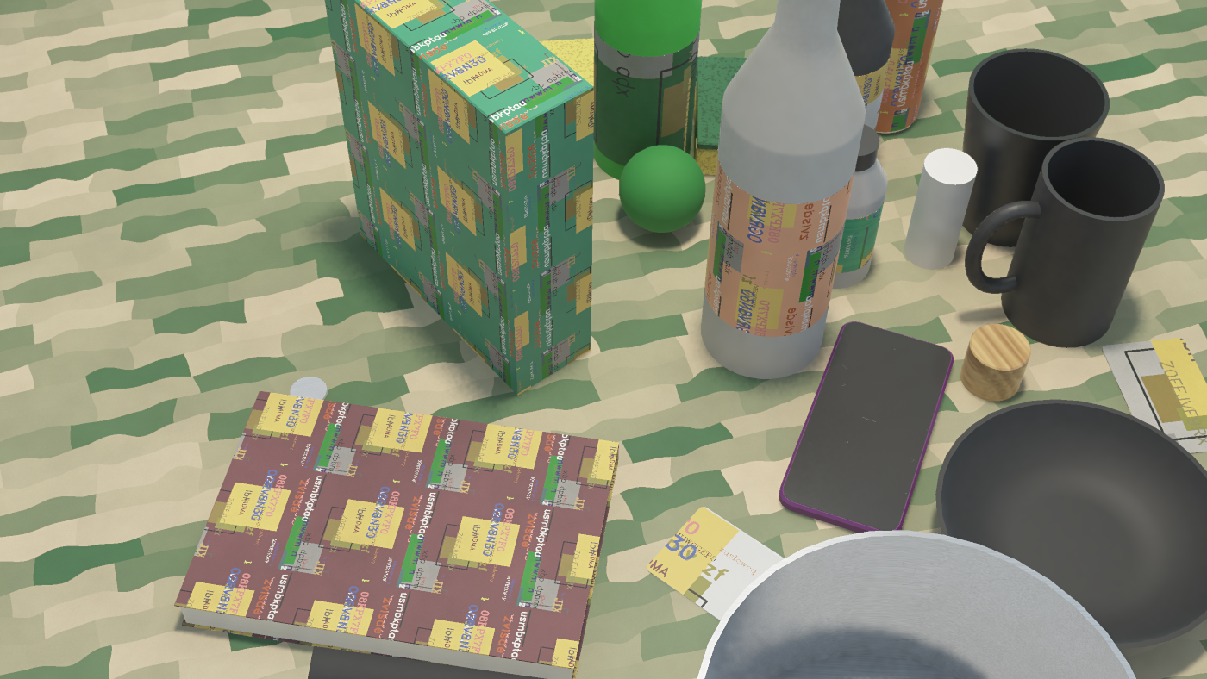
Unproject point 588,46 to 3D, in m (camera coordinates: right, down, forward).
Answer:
(-0.011, -0.209, 1.090)

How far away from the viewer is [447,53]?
0.793m

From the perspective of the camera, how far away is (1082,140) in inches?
35.64

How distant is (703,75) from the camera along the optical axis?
106.4cm

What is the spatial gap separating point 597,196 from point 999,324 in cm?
28.0

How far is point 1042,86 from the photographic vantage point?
3.221 feet

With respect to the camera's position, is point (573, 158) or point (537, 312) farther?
point (537, 312)

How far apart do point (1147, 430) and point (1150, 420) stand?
0.159ft

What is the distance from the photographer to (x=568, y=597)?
80.5cm

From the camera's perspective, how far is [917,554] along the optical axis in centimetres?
73.2

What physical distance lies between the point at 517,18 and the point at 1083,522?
562 mm

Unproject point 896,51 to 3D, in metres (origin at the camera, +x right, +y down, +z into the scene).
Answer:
(0.194, -0.192, 1.012)

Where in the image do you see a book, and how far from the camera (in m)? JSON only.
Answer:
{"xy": [405, 537], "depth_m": 0.827}

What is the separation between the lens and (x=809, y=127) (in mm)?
781

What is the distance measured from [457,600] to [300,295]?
260 mm

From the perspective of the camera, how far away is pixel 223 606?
31.44 inches

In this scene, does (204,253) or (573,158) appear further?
(204,253)

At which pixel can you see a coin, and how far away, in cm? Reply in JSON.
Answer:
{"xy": [309, 388], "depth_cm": 91.7}
